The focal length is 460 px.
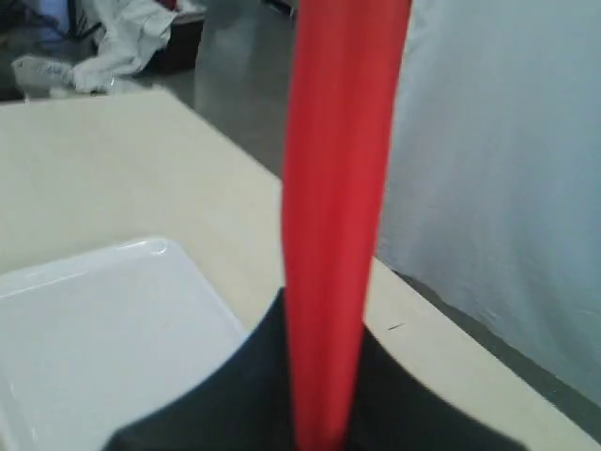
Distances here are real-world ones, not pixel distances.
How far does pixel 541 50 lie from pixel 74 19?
279.6 cm

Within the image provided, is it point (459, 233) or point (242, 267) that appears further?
point (459, 233)

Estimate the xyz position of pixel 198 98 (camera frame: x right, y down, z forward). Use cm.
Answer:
(-57.7, -62.2, 266.0)

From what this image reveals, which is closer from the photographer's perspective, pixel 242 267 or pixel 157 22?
pixel 242 267

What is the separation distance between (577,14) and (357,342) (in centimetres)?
101.6

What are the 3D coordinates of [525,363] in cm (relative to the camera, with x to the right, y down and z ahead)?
(54.6, 37.8, 112.8)

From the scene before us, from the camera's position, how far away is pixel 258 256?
0.535 meters

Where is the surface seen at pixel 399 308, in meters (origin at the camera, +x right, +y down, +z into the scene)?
(0.115, 0.117, 0.534)

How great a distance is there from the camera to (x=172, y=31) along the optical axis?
267.1cm

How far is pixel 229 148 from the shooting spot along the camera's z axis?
716 millimetres

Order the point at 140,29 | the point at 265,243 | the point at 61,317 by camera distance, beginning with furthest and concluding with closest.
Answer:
the point at 140,29, the point at 265,243, the point at 61,317

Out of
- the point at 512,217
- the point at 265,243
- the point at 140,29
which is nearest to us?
the point at 265,243

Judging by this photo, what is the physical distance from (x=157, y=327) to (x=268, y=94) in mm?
2657

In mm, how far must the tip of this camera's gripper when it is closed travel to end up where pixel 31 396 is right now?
319

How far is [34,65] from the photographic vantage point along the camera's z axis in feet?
7.955

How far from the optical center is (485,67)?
3.388 ft

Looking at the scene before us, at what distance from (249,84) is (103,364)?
277.9cm

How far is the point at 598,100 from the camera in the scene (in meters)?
0.883

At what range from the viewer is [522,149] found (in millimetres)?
1014

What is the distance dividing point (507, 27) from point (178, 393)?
95.9 centimetres

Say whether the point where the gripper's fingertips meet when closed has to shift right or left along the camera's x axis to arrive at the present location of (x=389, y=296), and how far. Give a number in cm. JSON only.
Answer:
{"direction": "right", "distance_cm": 10.4}

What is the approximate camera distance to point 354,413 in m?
0.064

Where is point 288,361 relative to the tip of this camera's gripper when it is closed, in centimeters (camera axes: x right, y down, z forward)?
(-0.3, -0.6, -3.8)

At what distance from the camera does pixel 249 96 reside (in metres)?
2.851

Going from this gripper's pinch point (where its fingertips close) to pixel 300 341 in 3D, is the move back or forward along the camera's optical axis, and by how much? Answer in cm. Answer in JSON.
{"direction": "back", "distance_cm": 3.1}

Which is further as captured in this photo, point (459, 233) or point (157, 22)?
point (157, 22)

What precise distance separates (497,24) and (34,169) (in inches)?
36.21
